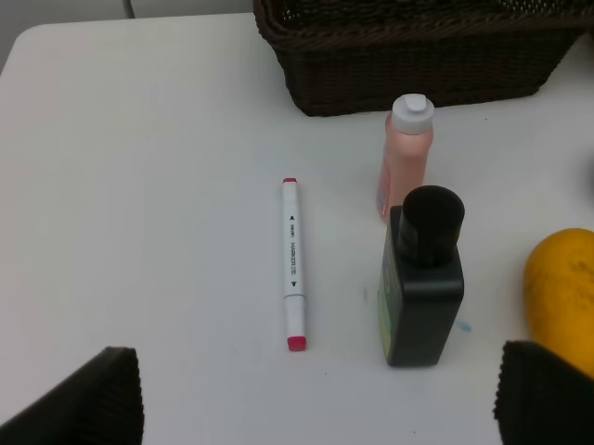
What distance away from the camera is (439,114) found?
1.747ft

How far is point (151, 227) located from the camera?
1.502ft

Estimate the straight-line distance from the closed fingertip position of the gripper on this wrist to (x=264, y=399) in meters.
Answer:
0.262

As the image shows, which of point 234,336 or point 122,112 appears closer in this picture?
point 234,336

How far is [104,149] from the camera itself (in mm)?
512

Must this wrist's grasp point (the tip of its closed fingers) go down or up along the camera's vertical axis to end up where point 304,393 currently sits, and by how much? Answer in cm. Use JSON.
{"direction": "down", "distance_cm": 8.0}

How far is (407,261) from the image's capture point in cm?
30.6

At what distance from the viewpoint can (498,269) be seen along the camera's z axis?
42.8 cm

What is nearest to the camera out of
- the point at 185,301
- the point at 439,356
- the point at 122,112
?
the point at 439,356

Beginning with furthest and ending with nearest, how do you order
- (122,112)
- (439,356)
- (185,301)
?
1. (122,112)
2. (185,301)
3. (439,356)

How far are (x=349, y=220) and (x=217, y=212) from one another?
10.9 cm

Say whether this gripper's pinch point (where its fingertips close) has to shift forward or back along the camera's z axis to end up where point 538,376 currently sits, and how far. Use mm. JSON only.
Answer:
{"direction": "back", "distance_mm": 22}

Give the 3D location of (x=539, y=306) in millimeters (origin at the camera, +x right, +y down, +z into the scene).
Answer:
(153, 51, 365)

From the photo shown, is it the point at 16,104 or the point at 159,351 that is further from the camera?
the point at 16,104

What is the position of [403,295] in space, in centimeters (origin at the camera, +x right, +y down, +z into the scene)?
(5.5, 3.7, 30.6)

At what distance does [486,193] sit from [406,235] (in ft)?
0.688

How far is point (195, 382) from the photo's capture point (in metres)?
0.378

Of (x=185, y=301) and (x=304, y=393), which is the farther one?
(x=185, y=301)

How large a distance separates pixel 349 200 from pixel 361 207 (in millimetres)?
12

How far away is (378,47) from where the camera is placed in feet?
1.492

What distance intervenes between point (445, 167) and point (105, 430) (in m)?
0.430

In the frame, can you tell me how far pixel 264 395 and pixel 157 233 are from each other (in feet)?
0.532

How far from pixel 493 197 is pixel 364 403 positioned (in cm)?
21.1

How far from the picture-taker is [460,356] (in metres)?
0.385

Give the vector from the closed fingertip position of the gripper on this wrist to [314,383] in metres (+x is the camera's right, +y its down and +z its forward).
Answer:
(0.005, 0.074, 0.252)

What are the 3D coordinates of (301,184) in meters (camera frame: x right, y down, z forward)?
(-0.001, -0.036, 0.483)

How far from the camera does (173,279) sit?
0.427 m
